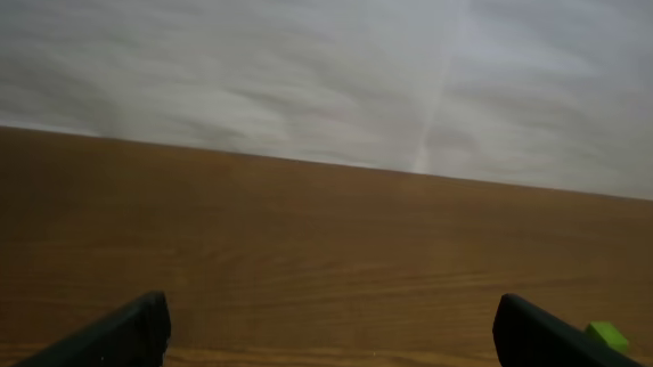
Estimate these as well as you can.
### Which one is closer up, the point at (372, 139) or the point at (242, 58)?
Of the point at (372, 139) and the point at (242, 58), nearest the camera position is the point at (242, 58).

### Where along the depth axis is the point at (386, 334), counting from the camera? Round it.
The camera sees the point at (386, 334) at a depth of 0.36 m.

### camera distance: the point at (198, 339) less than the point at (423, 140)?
yes

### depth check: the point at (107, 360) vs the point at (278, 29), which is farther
Of the point at (107, 360) and the point at (278, 29), the one sitting further away is the point at (278, 29).

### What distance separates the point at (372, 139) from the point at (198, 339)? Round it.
distance from the point at (372, 139) to the point at (198, 339) is roughly 0.45 m

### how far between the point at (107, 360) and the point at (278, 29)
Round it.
Measured in 3D, the distance from the point at (107, 360) to the point at (278, 29) is 0.55 m.

